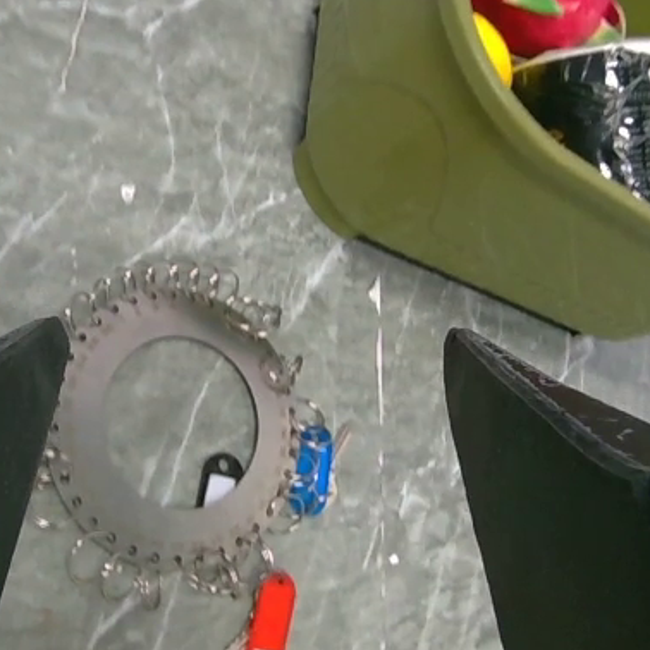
Direction to move the gripper sideways, toward the blue key at x=308, y=494: right.
Vertical direction in the photo, the blue key at x=308, y=494 to the red key at x=274, y=609: down.
